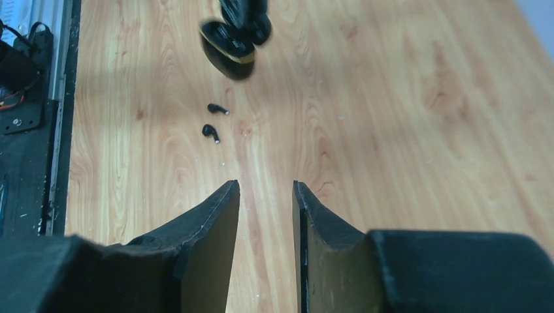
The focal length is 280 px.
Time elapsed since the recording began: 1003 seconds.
Query: What is the Euclidean distance between the point at column 151, row 221 and the point at column 494, row 223? Use centimetres. Spell it out.
Result: Forty-three centimetres.
Query: how far between the held case located at column 230, row 44 and the earbuds located at column 208, row 130
Use centimetres. Spell it out.
Result: Twenty-two centimetres.
Query: Not the pixel distance, the real one: how far is the point at column 525, row 79 from the point at column 63, row 183? Use centimetres. Spell it out.
Result: Sixty-seven centimetres.
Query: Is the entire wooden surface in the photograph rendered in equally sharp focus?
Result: No, the wood grain is noticeably blurred toward the right side of the photograph.
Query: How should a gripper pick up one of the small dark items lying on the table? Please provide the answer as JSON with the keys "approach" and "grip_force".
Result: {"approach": "descend slowly from above and close the fingers around a single item", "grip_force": "gentle"}
Query: Tell me which of the held case located at column 230, row 44 and the earbuds located at column 208, row 130 is more distant from the lens.
Result: The earbuds.
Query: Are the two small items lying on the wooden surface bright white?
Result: No, the two small items on the wooden surface are black.
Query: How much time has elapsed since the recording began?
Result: 1003 seconds
